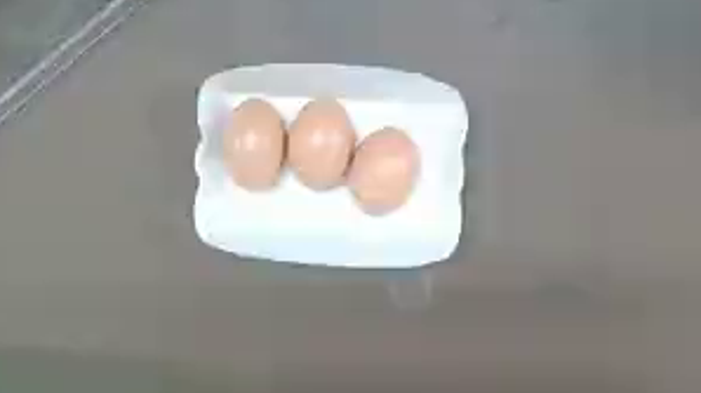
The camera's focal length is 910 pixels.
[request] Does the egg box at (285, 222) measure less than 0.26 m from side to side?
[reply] yes
